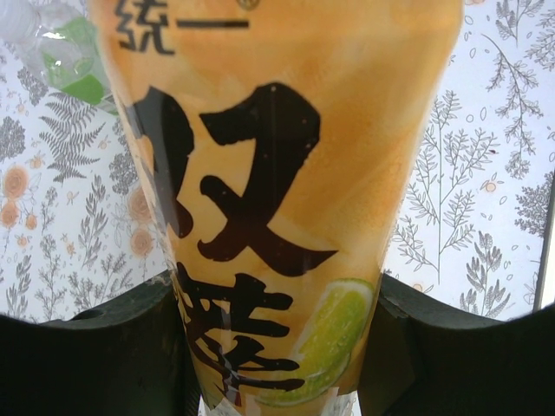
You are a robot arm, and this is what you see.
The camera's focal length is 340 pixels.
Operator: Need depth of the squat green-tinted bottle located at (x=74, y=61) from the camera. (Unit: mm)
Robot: about 283 millimeters
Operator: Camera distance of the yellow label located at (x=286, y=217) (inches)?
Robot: about 2.4 inches
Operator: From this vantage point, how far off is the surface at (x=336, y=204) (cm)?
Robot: about 6.1 centimeters
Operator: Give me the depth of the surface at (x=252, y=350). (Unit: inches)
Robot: about 3.2 inches
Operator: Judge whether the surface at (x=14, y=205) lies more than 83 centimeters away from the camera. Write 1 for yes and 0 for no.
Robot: 0
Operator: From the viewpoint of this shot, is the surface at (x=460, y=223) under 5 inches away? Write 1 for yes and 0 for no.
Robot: 0
